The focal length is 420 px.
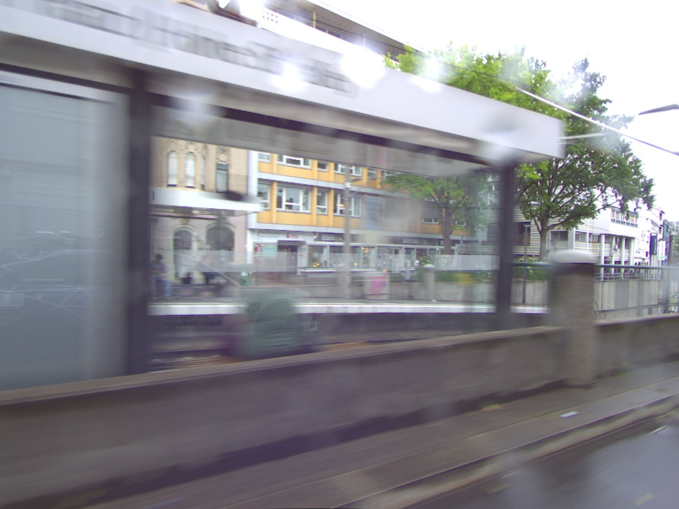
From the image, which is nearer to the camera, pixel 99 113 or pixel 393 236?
pixel 99 113

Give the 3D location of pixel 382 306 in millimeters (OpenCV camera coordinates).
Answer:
(1477, 1729, 14353)

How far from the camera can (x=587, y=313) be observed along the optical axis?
4.60 meters

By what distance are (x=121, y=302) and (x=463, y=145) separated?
11.9ft

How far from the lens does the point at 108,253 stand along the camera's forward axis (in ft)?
8.33

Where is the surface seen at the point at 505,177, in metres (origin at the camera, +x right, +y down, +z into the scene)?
(1.81, -0.82, 4.68)

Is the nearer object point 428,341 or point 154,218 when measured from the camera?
point 154,218

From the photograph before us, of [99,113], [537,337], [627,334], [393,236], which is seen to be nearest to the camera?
[99,113]

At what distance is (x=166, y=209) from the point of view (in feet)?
9.15

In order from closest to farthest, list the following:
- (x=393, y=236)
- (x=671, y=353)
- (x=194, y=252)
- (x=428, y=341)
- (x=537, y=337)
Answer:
1. (x=194, y=252)
2. (x=393, y=236)
3. (x=537, y=337)
4. (x=671, y=353)
5. (x=428, y=341)

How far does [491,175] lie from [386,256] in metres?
1.71

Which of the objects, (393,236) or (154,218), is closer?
(154,218)

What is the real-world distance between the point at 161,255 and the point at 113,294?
0.41m

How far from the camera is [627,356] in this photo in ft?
17.9

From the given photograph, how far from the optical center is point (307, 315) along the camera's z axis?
3445 millimetres

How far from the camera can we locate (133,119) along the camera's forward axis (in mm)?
2616

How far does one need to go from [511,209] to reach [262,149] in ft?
9.46

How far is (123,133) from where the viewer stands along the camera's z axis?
8.47ft

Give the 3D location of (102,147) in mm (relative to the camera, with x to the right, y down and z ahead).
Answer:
(-1437, -622, 2465)

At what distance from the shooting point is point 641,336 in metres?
5.73

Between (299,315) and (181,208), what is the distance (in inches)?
50.8

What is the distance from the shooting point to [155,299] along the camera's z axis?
2.74m

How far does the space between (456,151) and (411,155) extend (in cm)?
62
